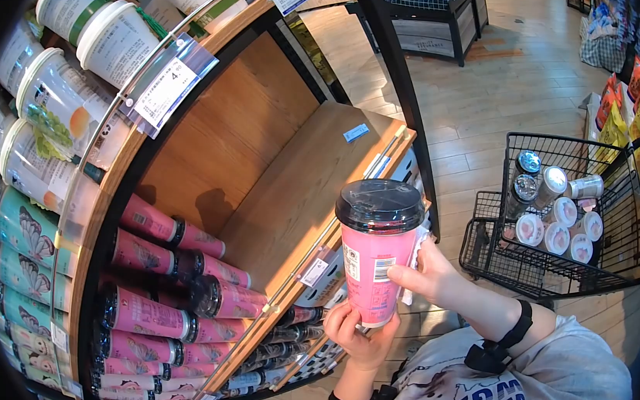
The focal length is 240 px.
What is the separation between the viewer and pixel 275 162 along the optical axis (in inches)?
28.42

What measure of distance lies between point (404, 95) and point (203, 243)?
628 mm

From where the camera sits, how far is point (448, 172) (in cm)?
160.5

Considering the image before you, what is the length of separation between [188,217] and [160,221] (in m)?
0.146

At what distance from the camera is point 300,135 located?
728 mm

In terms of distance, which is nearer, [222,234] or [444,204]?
[222,234]

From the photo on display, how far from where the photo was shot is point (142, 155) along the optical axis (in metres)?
0.239

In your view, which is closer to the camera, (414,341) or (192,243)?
(192,243)

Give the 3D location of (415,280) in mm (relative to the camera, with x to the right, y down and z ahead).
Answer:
(89, 77, 202)

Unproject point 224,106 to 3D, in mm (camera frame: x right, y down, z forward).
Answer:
(-259, -247, 567)

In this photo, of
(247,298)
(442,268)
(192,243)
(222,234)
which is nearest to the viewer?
(442,268)

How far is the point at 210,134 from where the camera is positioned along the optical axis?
57.7 centimetres

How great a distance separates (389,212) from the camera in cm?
21.2

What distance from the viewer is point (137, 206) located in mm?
452

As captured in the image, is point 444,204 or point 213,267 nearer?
point 213,267

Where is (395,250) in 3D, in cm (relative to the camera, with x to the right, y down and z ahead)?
(7.3, 5.0, 22.0)

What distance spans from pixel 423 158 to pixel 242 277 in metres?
0.610

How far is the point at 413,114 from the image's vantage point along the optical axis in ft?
1.644

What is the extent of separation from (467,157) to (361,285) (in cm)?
179.2

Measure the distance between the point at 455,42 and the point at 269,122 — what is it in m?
2.465

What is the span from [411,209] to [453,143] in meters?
1.861

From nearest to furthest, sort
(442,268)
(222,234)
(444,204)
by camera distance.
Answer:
(442,268)
(222,234)
(444,204)

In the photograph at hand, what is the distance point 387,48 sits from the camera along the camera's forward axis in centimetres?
35.3
